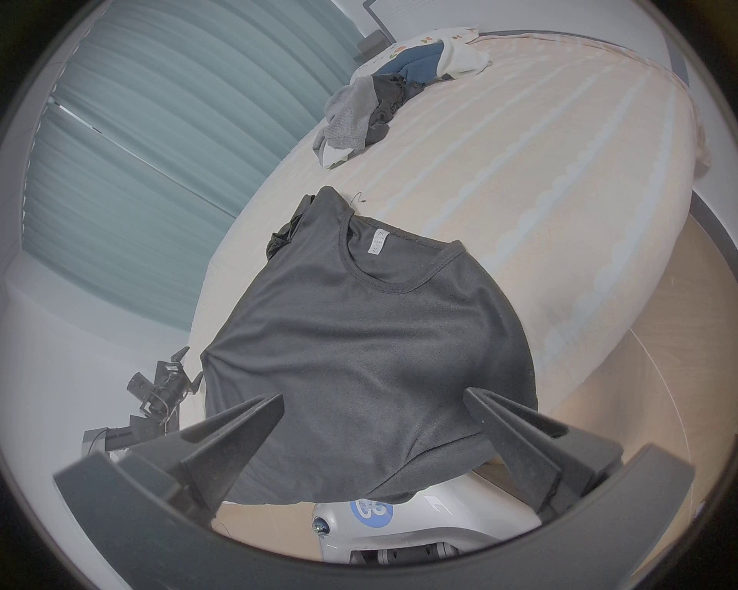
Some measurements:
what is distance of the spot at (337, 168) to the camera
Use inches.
15.5 inches
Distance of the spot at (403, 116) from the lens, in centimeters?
34.0 centimeters
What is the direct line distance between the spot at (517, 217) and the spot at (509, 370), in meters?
0.126 meters
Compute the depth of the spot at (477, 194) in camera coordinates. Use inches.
6.8 inches
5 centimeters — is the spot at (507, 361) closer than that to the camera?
no
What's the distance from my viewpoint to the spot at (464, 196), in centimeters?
18.2 centimeters
